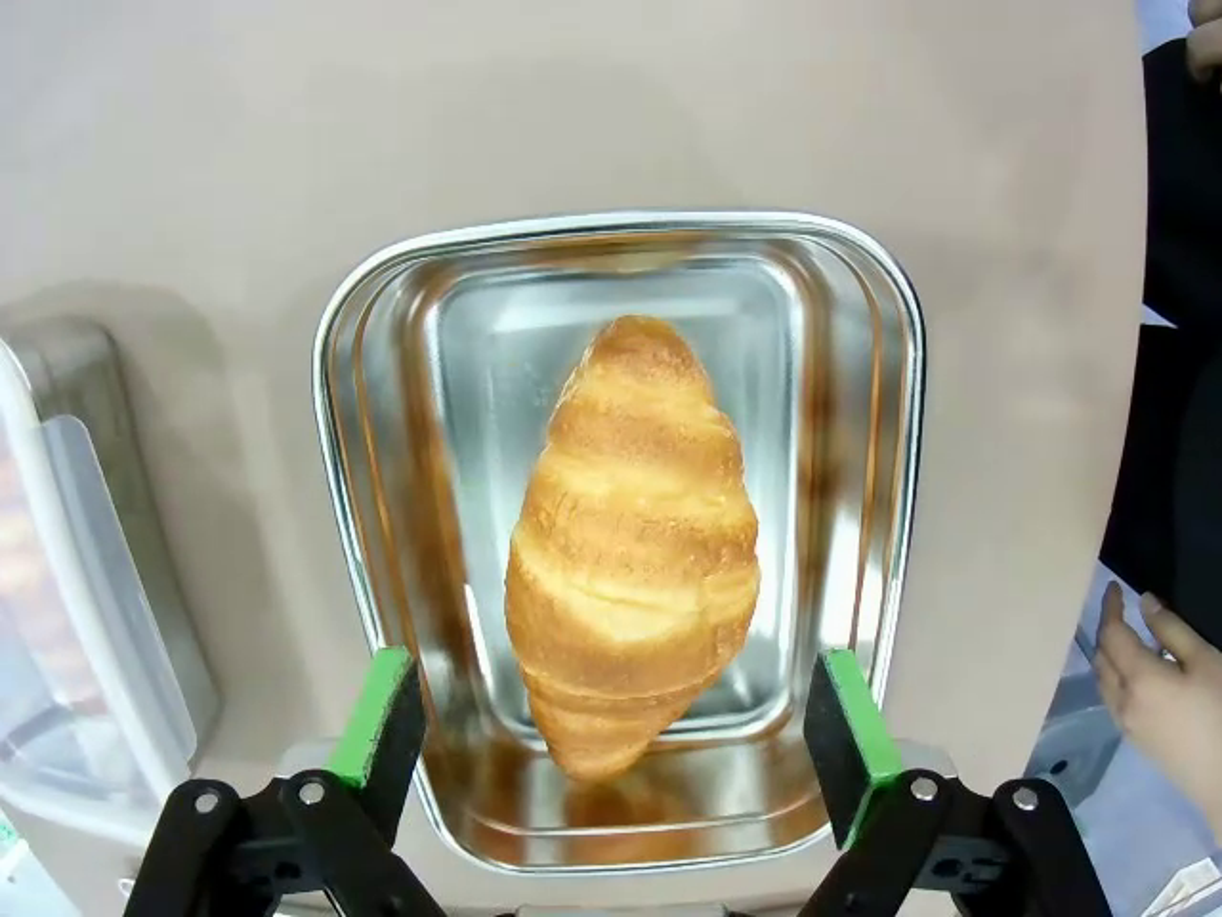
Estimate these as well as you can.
Operator: When you look at this picture and think about how far things are from the camera, which would you say is nearer, the bread or the container @ x=451, y=339?
A. the bread
B. the container
Robot: A
Operator: Tell me how wide the bread is.
A. 12.2 centimeters
B. 24.2 centimeters
C. 6.1 centimeters
Robot: C
Operator: how far is it the container @ x=451, y=339 to the bread @ x=634, y=568
A. 8.1 centimeters
B. 4.1 centimeters
C. 16.3 centimeters
D. 32.5 centimeters
Robot: A
